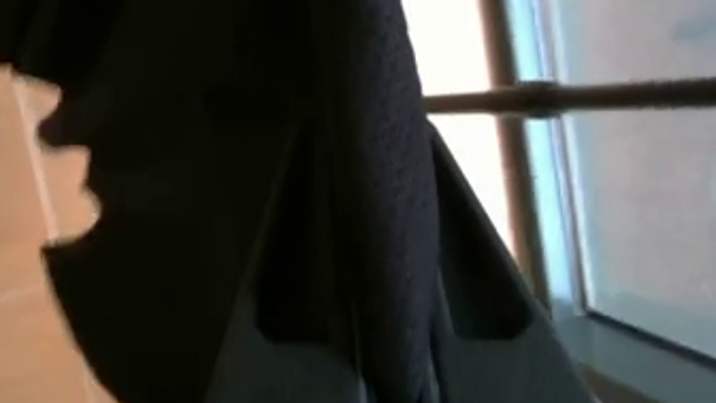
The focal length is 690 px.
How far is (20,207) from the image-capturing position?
121.3cm

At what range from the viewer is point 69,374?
1.296 metres

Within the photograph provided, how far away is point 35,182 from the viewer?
1.216 m

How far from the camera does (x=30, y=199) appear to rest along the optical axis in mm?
1219

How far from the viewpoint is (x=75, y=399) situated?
1.308 metres

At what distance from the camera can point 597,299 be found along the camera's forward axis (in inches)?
63.86

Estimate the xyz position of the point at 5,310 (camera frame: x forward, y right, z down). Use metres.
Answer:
(1.237, -0.658, 0.203)

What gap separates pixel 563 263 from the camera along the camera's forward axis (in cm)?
160.0

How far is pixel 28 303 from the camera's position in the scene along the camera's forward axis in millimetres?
1251

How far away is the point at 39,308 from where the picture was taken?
126.0cm
